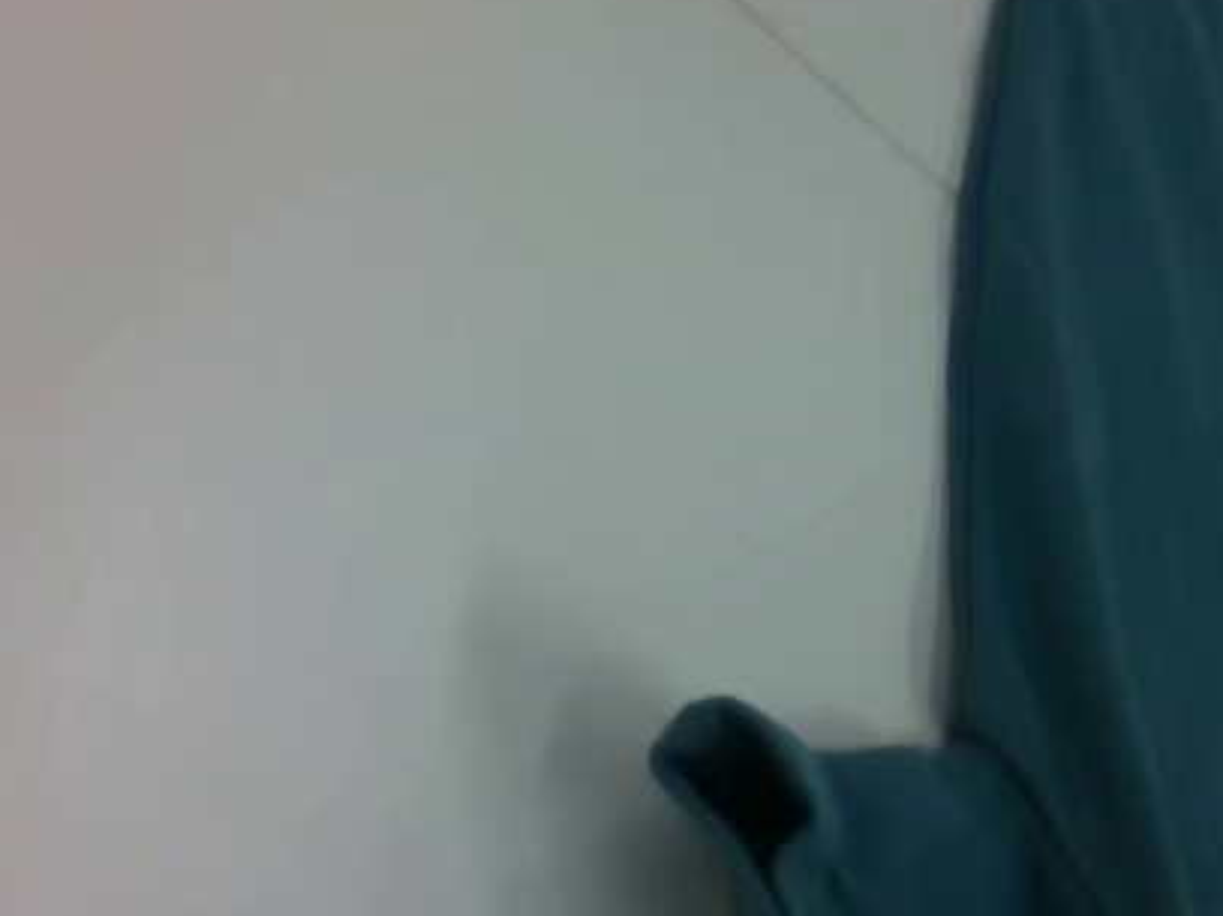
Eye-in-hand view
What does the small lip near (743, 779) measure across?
2.3 cm.

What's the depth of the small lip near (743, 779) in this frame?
24.0 cm.

